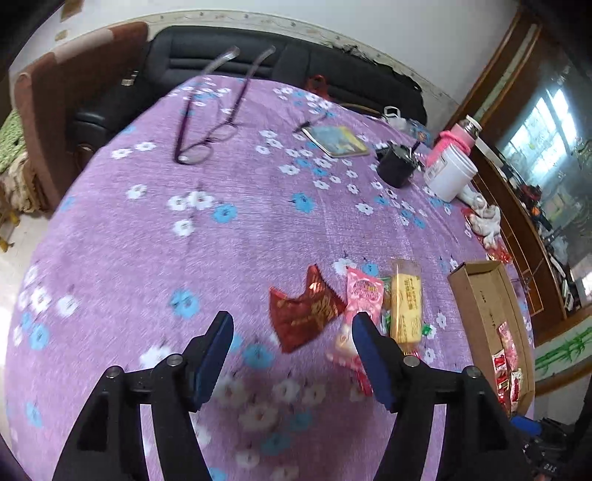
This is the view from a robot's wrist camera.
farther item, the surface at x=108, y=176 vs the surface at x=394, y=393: The surface at x=108, y=176
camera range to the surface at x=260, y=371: 6.0 inches
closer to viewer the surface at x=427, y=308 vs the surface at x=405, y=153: The surface at x=427, y=308
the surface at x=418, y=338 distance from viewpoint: 7.1 inches
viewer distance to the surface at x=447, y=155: 13.5 inches
